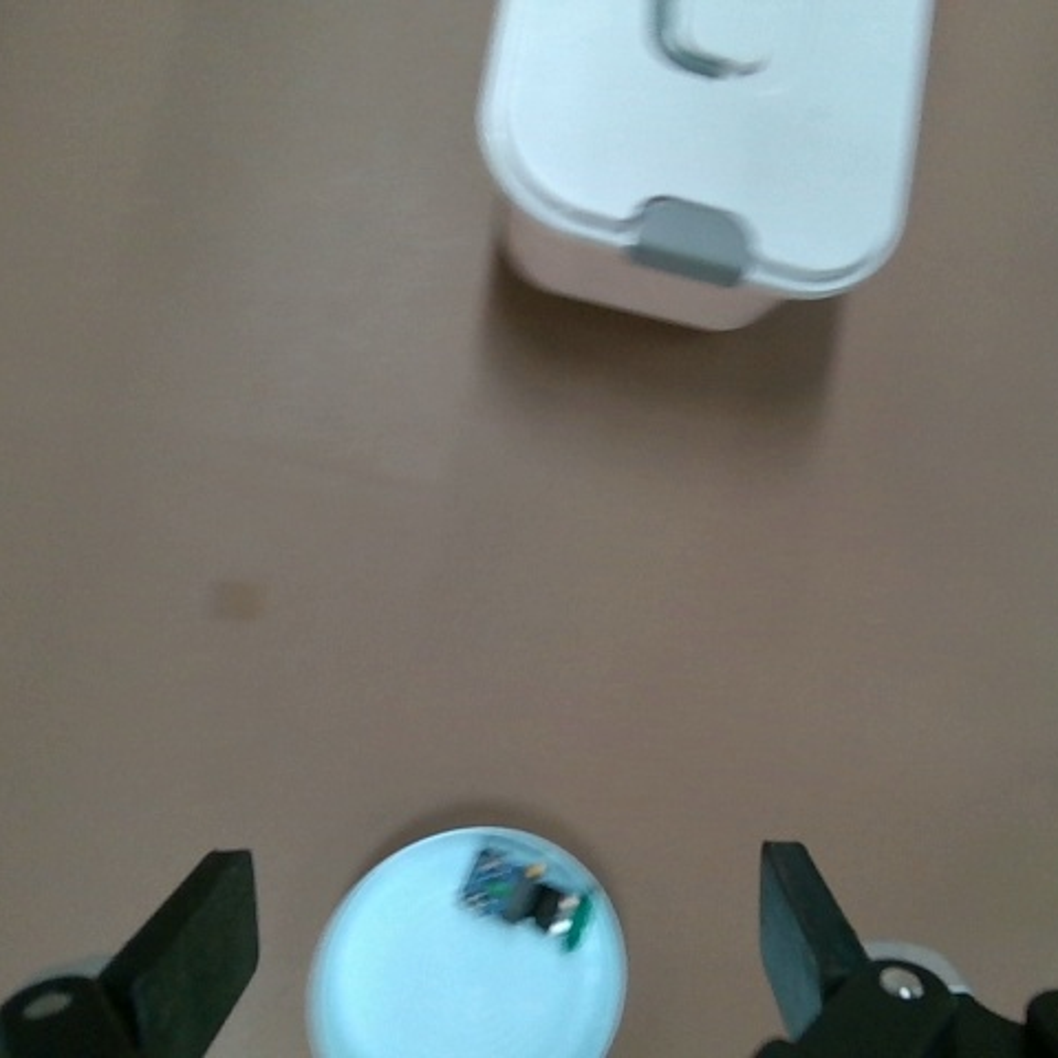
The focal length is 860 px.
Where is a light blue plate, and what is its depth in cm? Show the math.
Pixel: (415, 979)
Edge pixels: (320, 943), (622, 943)
Apparent span = 622 - 320 = 302 px
Real span: about 18.3 cm
Depth = focal length * real span / apparent span = 860 * 18.3 / 302 = 52.1 cm
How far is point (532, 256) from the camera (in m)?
0.530
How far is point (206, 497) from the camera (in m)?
0.537
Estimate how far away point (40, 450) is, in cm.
52.3
